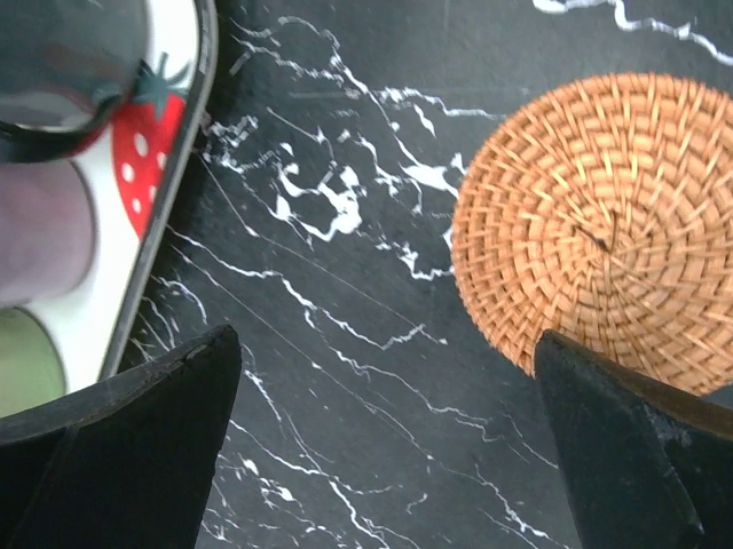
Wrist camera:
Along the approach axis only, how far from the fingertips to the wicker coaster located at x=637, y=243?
Moving straight along its axis, the tool tip reaches the level of the wicker coaster located at x=637, y=243 after 1.8 cm.
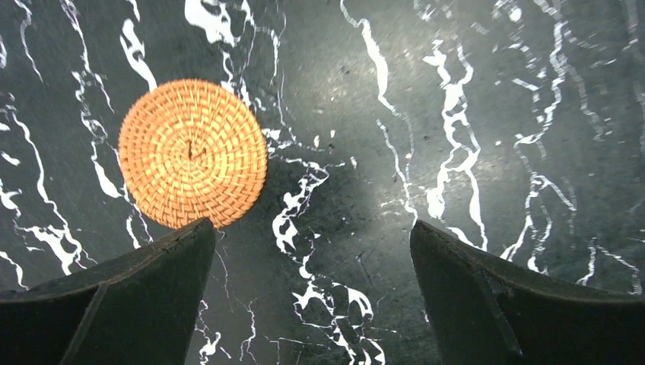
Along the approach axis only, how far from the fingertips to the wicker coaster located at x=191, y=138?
Moving straight along its axis, the tool tip reaches the level of the wicker coaster located at x=191, y=138 after 7.7 cm.
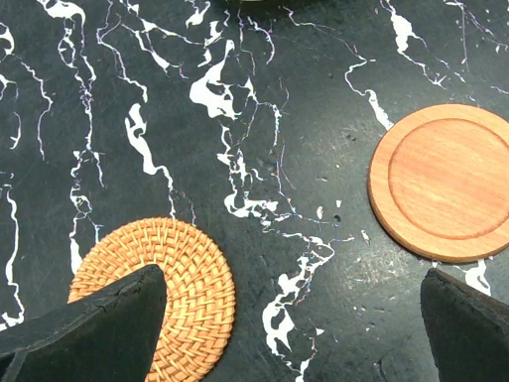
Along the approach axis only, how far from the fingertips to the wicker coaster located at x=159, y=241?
Moving straight along its axis, the tool tip reaches the level of the wicker coaster located at x=159, y=241 after 6.6 cm.
